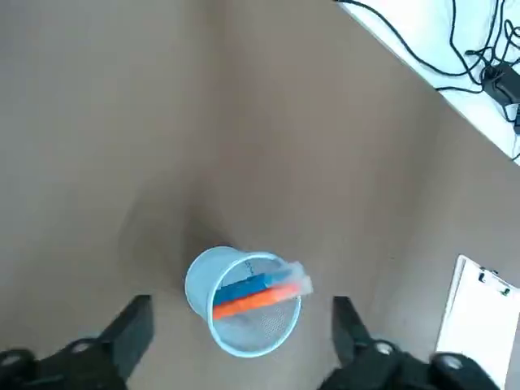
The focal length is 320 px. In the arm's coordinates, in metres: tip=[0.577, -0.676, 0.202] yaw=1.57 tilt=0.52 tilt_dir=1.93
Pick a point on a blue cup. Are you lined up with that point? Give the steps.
Blue cup: at (262, 331)
Where the gripper would land: (166, 256)
Error right in the picture ≈ 0.081 m
Error up in the picture ≈ -0.072 m
Picture right, in the arm's axes = (cos(yaw), sin(yaw)) = (cos(1.57), sin(1.57)) = (0.001, 1.000)
Picture up, in the arm's axes = (-sin(yaw), cos(yaw)) = (-1.000, 0.001)
Move = error right × picture right + error up × picture up = 0.081 × (0.001, 1.000) + (-0.072) × (-1.000, 0.001) = (0.072, 0.081) m
Goal = tip + move = (0.577, -0.676) + (0.072, 0.081) = (0.649, -0.595) m
Distance to move = √(0.072² + 0.081²) = 0.108 m
Lined up (within 0.02 m)? 0.108 ≥ 0.02, so no
